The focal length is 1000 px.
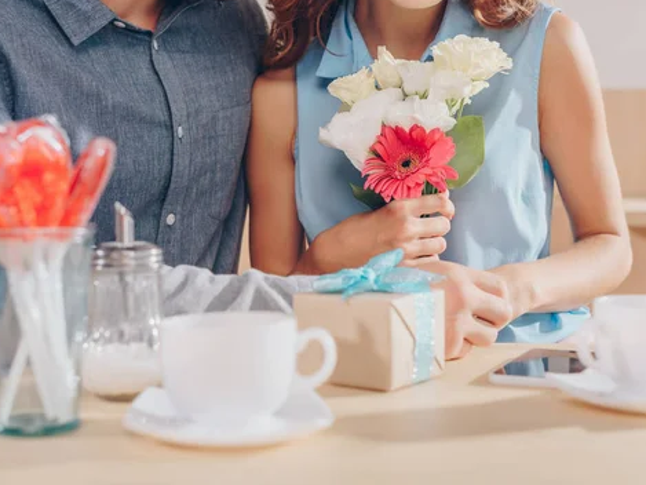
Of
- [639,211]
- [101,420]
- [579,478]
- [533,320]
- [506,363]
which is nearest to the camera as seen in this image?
[579,478]

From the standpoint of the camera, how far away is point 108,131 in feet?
5.08

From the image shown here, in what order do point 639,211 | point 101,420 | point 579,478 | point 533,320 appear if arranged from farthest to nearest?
point 639,211 → point 533,320 → point 101,420 → point 579,478

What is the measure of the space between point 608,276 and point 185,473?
1.00 metres

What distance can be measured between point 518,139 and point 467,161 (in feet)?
1.08

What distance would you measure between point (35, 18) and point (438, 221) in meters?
0.68

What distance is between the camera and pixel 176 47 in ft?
5.43

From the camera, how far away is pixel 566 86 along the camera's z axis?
64.4 inches

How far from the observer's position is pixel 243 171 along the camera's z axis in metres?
1.80

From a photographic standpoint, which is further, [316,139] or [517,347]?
[316,139]

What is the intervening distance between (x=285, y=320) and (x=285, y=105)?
39.8 inches

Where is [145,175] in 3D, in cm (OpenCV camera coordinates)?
(-28, -11, 159)

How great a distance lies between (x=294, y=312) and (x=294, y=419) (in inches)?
7.5

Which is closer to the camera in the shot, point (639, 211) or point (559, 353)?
point (559, 353)

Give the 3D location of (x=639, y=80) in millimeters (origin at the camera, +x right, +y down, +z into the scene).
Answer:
(995, -509, 3185)

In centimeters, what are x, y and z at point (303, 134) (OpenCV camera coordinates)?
(-3, -18, 170)

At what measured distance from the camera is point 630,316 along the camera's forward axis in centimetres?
84

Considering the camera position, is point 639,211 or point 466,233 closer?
point 466,233

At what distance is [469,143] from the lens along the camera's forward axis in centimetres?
133

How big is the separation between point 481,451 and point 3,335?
0.37m

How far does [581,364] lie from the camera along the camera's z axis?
0.99m

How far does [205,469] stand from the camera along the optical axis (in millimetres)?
703

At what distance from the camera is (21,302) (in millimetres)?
733
